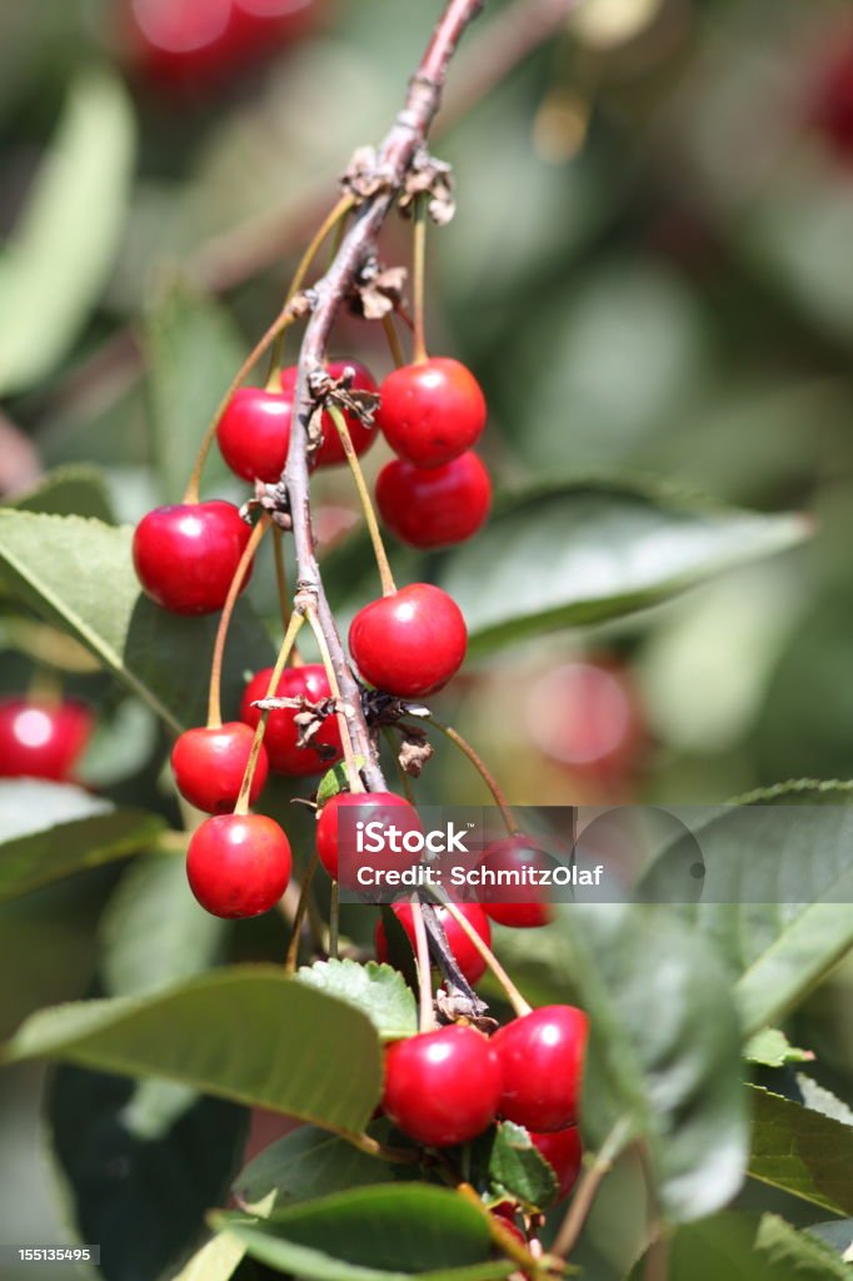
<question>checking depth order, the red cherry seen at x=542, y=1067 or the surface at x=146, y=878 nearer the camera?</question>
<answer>red cherry seen at x=542, y=1067</answer>
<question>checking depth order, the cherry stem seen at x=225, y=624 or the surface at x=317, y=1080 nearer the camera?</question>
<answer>surface at x=317, y=1080</answer>
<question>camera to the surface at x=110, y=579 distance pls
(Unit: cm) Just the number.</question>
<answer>38.6</answer>
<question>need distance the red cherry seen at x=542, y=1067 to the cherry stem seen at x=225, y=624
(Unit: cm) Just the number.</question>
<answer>9.0</answer>
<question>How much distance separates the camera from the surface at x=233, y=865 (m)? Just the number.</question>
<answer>0.332</answer>
